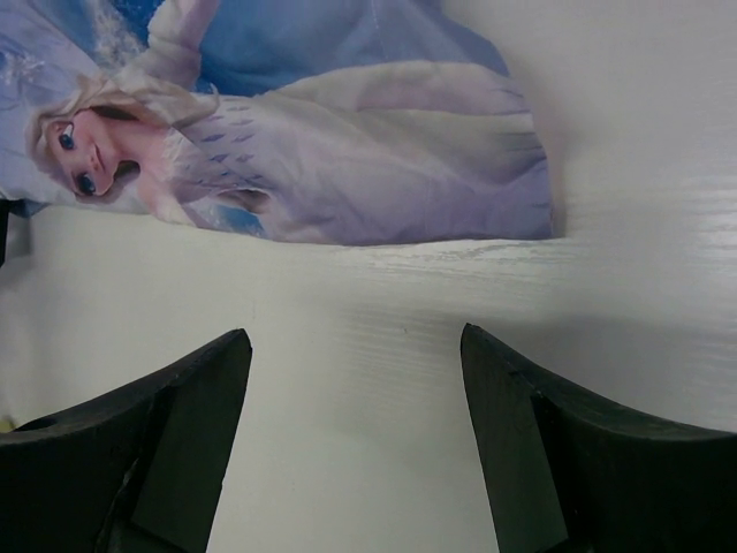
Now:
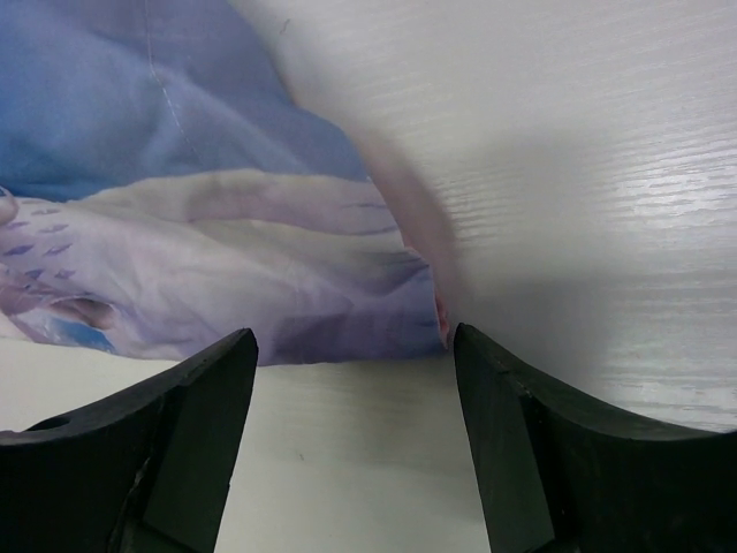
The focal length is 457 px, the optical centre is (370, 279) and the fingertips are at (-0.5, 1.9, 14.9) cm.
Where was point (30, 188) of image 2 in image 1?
[244, 78]
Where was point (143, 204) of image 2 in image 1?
[325, 94]
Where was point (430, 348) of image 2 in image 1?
[538, 231]
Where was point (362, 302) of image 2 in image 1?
[483, 192]
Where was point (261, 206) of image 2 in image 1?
[420, 96]
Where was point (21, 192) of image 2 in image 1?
[232, 86]
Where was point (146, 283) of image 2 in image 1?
[308, 168]
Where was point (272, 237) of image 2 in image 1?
[421, 126]
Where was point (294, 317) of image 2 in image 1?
[424, 200]
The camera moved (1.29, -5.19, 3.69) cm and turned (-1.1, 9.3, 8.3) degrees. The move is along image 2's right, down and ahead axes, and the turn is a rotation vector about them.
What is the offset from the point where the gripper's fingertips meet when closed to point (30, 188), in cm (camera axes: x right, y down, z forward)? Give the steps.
In image 1: (244, 78)
Lens distortion: small
With the camera's turn undone = (244, 78) rotated by (1.1, -9.3, -8.3) degrees = (127, 81)
Shift in y = 81 − 188 = -107 px
Pixels from centre = 81 − 279 = -198 px
Depth = (focal length × move down − pixels from centre × move ahead) / shift = (457 × (-5.19) − (-198) × 3.69) / (-107) = (-2371.83 − (-730.62)) / (-107) = -1641.21 / (-107) = 15.3 cm
Right of the camera ≈ -11.6 cm
Down from the camera ≈ -3.1 cm
From the fingertips = (right, down, depth) − fingertips = (-11.6, -3.1, 15.3) − (-0.5, 1.9, 14.9) = (-11.1, -5.0, 0.4) cm
Is that point where the fingertips would close? no
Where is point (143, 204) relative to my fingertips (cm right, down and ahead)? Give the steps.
In image 1: (325, 94)
Lens distortion: small
With the camera's turn undone = (325, 94) rotated by (1.1, -9.3, -8.3) degrees = (219, 91)
Shift in y = 91 − 204 = -113 px
Pixels from centre = 91 − 279 = -188 px
Depth = (focal length × move down − pixels from centre × move ahead) / shift = (457 × (-5.19) − (-188) × 3.69) / (-113) = (-2371.83 − (-693.72)) / (-113) = -1678.11 / (-113) = 14.9 cm
Right of the camera = (x − centre x) × depth / focal length = (143 − 370) × 14.9 / 457 = -7.4 cm
Down from the camera = (y − centre y) × depth / focal length = (204 − 279) × 14.9 / 457 = -2.4 cm
From the fingertips = (right, down, depth) − fingertips = (-7.4, -2.4, 14.9) − (-0.5, 1.9, 14.9) = (-6.9, -4.3, 0.0) cm
Is that point where the fingertips would close? no
